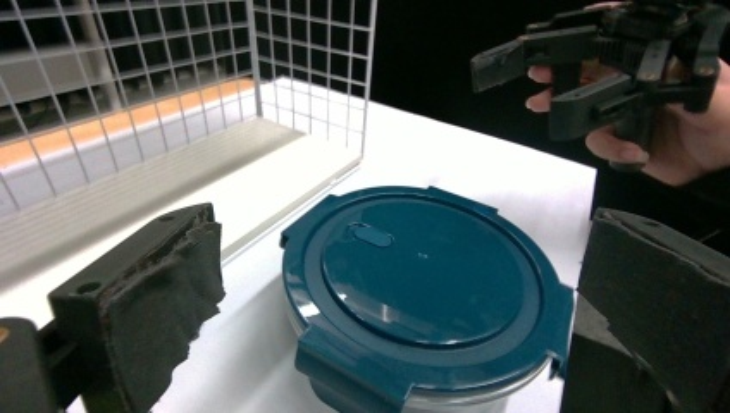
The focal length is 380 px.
[request] Depth estimate for the surface at (52, 195), please.
[reply] 0.305 m
[request] is the surface at (236, 195) nearer to camera compared to the surface at (586, 18)
(yes/no)
[reply] no
[request] At what distance from the camera does the surface at (362, 308) appear?
[reply] 0.171 m
[request] Not the pixel distance, the real one: how far is the surface at (586, 18) from the surface at (236, 195)?
[reply] 0.300 m
